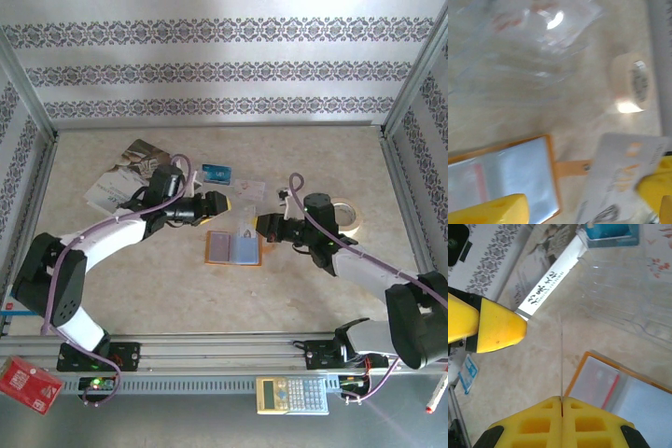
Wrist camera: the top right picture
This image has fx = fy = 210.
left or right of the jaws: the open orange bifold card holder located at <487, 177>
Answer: Left
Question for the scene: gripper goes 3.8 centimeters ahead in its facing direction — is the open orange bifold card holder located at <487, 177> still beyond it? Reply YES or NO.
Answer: YES
